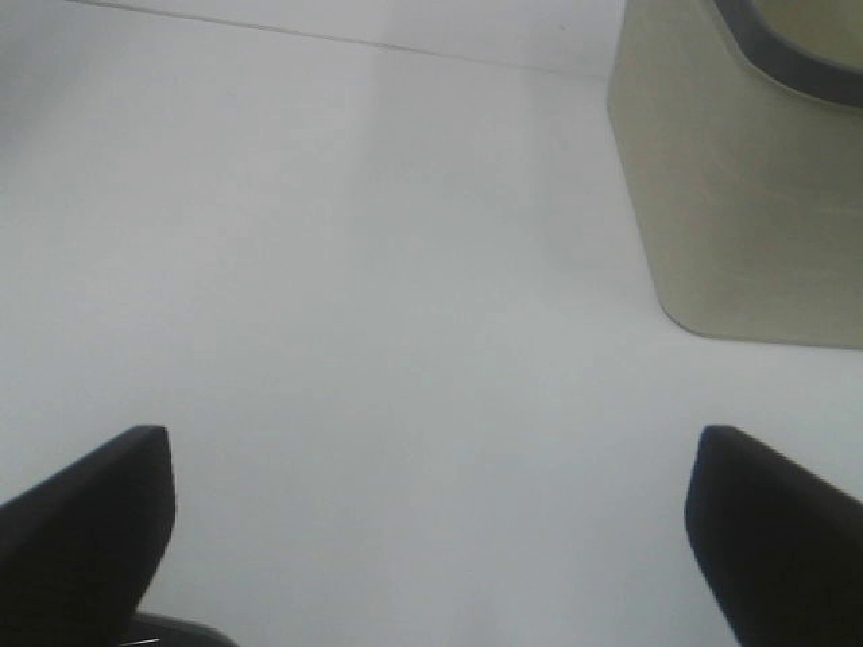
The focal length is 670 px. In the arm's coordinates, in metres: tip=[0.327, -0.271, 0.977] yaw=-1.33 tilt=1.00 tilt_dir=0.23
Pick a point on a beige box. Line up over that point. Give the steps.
Beige box: at (727, 175)
Where the gripper would land: below the picture
Gap right in the picture ≈ 0.176 m
Gap up in the picture ≈ 0.238 m
Picture right, in the arm's axes = (cos(yaw), sin(yaw)) = (cos(-1.33), sin(-1.33)) = (0.238, -0.971)
Picture up, in the arm's axes = (-sin(yaw), cos(yaw)) = (0.971, 0.238)
Move = gap right * picture right + gap up * picture up = 0.176 * (0.238, -0.971) + 0.238 * (0.971, 0.238) = (0.273, -0.114) m
Target = tip + move = (0.327, -0.271) + (0.273, -0.114) = (0.600, -0.385) m
Length of the move = sqrt(0.273^2 + (-0.114)^2) = 0.296 m
Lined up before moving (within 0.02 m)? 0.296 >= 0.02, so no
